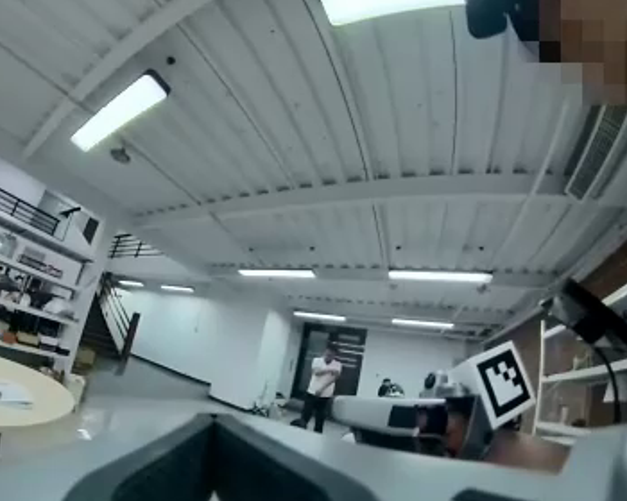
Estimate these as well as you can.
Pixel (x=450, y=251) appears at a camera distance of 3.55 m.
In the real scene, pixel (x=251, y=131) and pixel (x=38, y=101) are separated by 2.06 m, point to point.
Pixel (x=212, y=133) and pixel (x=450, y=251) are 3.08 m apart.
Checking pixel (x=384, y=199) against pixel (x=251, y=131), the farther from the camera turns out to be pixel (x=384, y=199).
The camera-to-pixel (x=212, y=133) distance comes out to 2.14 m.
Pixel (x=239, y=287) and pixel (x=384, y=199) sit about 4.09 m from each other.
